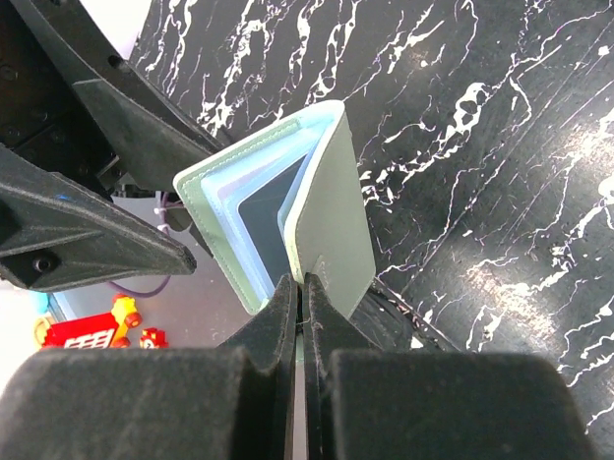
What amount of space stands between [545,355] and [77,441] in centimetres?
36.1

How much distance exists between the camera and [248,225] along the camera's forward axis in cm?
16.4

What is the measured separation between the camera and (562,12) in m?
0.299

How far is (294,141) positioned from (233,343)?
106mm

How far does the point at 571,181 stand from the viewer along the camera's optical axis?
0.297 metres

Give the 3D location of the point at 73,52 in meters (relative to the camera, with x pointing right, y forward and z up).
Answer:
(-0.096, 0.158, 0.073)

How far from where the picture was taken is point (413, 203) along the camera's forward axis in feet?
1.216

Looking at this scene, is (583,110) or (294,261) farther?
(583,110)

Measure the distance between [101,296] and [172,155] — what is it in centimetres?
67.0

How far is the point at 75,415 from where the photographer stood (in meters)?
0.030

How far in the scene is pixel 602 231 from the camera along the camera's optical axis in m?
0.286

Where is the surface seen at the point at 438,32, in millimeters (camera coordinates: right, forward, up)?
(121, 354, 181)

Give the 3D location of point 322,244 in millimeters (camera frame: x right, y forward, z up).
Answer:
(6, 158, -6)

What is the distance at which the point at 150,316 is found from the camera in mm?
638

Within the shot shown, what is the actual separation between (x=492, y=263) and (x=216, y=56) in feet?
1.430

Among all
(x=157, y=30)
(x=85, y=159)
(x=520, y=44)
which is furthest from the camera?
(x=157, y=30)

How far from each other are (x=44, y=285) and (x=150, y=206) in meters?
0.483

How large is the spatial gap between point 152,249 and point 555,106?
1.040ft

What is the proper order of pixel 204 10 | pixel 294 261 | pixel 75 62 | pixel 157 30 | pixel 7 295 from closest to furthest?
pixel 294 261 → pixel 75 62 → pixel 204 10 → pixel 157 30 → pixel 7 295

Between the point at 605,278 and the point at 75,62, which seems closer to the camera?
the point at 75,62

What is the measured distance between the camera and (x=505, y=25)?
32.2 centimetres

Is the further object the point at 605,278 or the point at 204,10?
the point at 204,10

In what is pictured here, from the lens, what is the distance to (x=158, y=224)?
0.611 meters
